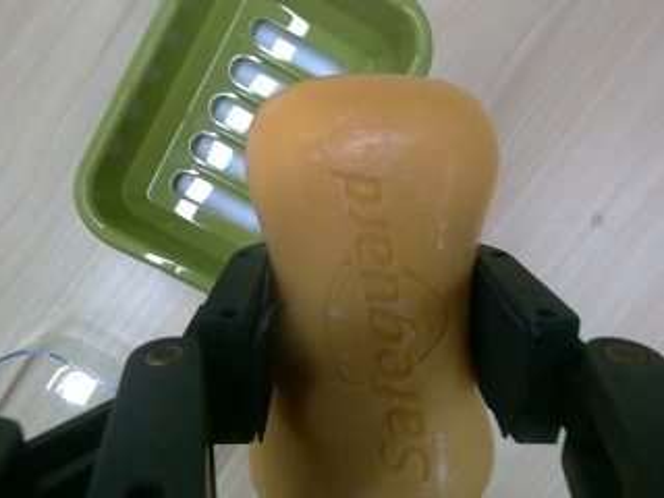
Could you estimate how far point (642, 148) is from the camera (centimeters)? Round it. Just the number.

21

Given 10 cm, is point (362, 148) nearer the camera than that? Answer yes or no.

Yes

Between point (515, 430) and point (79, 231), which is nearer the lens?

point (515, 430)

Please identify which of point (324, 65) and point (378, 337) is nearest the camera.

point (378, 337)

So how far is point (642, 148) from point (324, 65) (centimeters)? Round it. Just the number.

15

Estimate how far from the lens point (403, 366) is. I need it in centimeters. Round it. Just the number.

8

